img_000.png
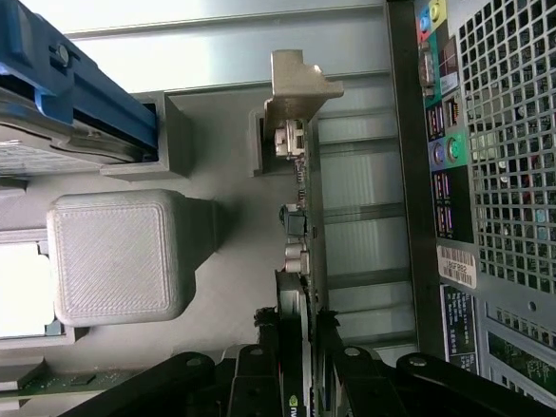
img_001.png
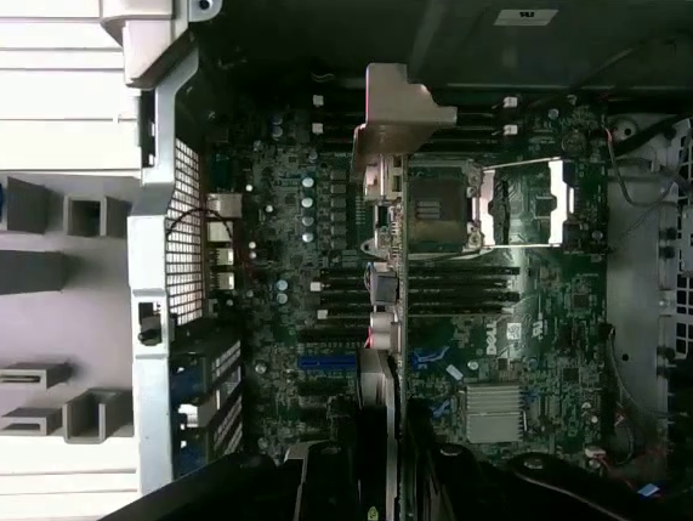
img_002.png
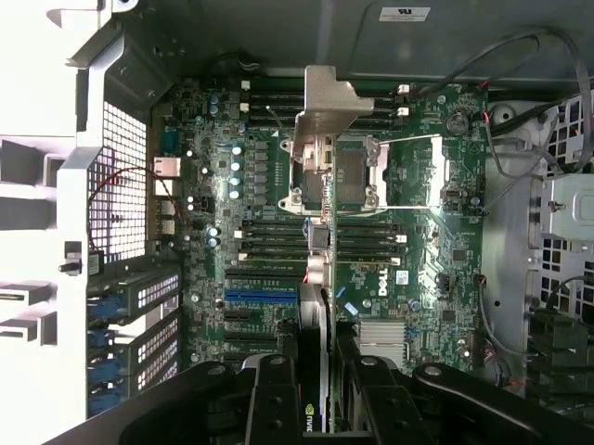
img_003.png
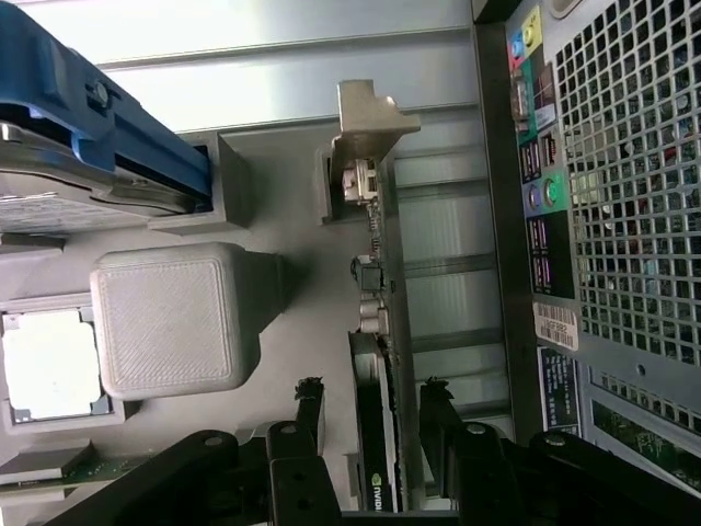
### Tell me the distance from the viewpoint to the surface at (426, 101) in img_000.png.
About 21 cm.

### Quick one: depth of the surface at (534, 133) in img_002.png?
About 35 cm.

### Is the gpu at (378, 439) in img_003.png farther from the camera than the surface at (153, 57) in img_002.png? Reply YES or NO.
NO.

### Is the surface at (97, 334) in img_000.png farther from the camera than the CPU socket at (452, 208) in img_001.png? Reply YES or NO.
NO.

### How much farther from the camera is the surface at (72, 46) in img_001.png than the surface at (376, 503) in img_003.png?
23 cm.

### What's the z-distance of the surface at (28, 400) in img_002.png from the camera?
About 37 cm.

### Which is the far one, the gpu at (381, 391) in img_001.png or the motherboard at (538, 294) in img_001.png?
The motherboard.

